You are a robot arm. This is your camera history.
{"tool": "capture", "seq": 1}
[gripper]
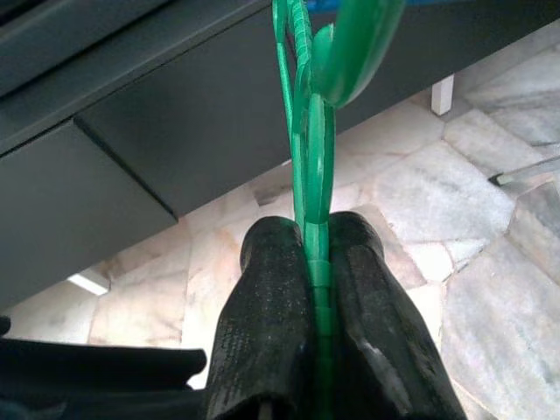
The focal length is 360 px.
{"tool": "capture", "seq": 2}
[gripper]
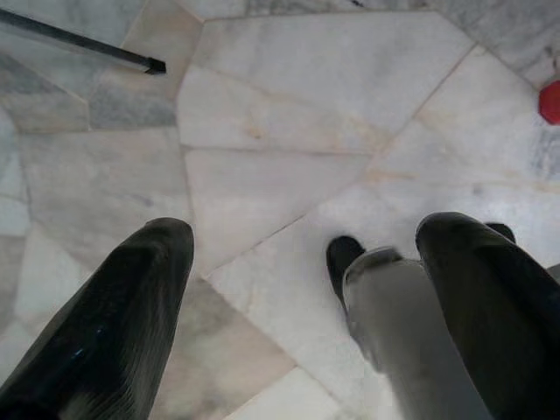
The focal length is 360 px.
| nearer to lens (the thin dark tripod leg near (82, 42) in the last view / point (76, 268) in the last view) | the thin dark tripod leg near (82, 42) in the last view |
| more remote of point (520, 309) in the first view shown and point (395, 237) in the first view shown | point (395, 237) in the first view shown |
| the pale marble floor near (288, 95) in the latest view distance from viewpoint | 0.636 meters |
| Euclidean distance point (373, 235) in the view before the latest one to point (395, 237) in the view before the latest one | 0.833 meters |
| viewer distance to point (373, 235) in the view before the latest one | 0.081 meters |
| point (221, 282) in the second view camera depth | 0.644 meters |
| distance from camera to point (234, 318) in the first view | 0.061 meters |
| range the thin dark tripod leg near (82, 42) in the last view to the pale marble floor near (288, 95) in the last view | 0.332 meters |
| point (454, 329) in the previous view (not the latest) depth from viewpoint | 0.728 meters |
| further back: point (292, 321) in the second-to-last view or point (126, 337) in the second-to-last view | point (126, 337) in the second-to-last view |
